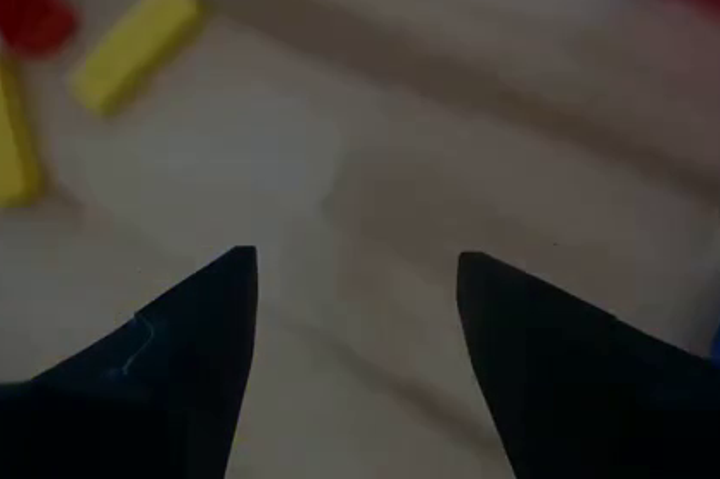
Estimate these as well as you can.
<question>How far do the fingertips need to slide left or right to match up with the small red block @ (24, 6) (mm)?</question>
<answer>Left by 149 millimetres</answer>
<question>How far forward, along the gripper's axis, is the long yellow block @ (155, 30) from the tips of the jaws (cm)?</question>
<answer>17.5 centimetres</answer>
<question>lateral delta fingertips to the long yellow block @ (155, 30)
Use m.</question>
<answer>Left by 0.085 metres</answer>
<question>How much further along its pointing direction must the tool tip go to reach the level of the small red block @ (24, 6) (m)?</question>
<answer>0.183 metres</answer>
